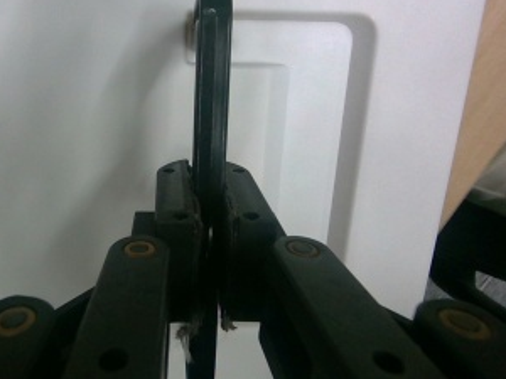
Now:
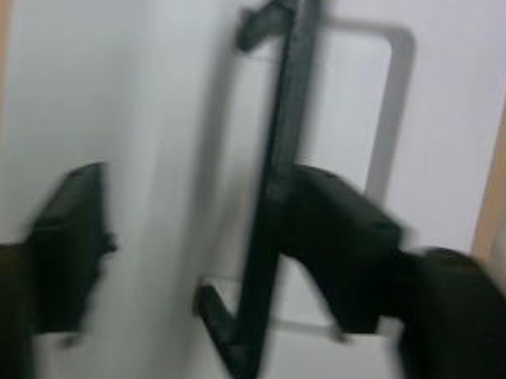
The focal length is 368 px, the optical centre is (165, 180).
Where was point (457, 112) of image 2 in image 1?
out of view
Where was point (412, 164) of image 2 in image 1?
out of view
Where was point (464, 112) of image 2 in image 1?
out of view
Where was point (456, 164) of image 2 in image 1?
out of view
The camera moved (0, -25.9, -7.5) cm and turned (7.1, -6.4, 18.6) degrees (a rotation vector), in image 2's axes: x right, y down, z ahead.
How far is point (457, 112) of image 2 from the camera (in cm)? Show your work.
In image 1: out of view, so can't triangulate
Depth by eye ≈ 25.1 cm
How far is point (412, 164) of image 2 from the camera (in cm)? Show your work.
In image 1: out of view, so can't triangulate
Depth by eye ≈ 25.6 cm
